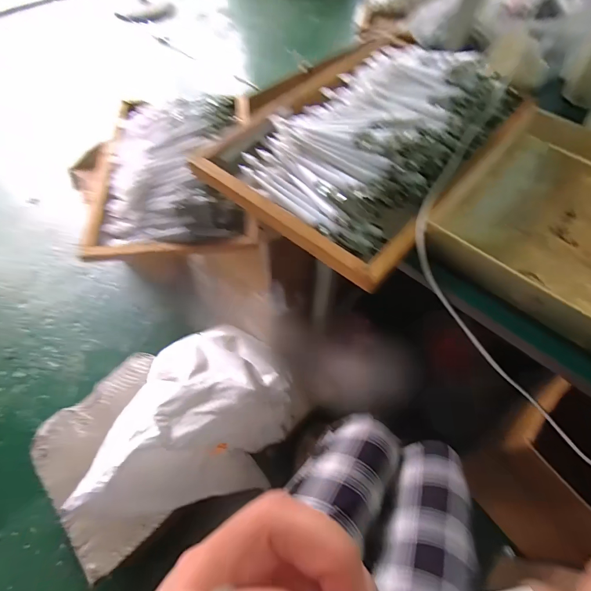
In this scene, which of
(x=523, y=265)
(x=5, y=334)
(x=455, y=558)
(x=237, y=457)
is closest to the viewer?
(x=523, y=265)

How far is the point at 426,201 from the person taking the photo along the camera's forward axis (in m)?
0.426

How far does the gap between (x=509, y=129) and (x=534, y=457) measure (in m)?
0.601

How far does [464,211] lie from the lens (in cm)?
46.2

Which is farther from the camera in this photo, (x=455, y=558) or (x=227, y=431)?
(x=227, y=431)

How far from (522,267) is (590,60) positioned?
444mm

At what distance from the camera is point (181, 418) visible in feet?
2.289

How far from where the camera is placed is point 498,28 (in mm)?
561

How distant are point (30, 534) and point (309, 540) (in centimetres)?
123.9

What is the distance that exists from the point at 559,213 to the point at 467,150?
0.150m

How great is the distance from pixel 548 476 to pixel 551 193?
1.739 feet

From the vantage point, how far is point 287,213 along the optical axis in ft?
1.370

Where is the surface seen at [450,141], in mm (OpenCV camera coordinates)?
(200, -198, 454)

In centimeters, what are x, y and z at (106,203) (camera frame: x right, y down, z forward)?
(-35.6, -17.3, 68.4)

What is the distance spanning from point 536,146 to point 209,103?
2.095ft

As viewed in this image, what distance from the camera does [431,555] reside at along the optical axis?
453 mm

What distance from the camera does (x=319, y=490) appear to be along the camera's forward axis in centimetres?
49.5

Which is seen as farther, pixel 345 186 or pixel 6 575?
pixel 6 575

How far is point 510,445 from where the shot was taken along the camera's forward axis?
71.7 cm

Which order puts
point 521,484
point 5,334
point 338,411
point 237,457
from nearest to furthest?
point 521,484 → point 237,457 → point 338,411 → point 5,334

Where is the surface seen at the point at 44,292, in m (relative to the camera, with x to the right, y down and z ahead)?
(-0.915, -0.008, 1.323)

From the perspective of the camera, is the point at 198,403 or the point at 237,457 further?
the point at 237,457

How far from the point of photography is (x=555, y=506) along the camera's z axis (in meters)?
0.659
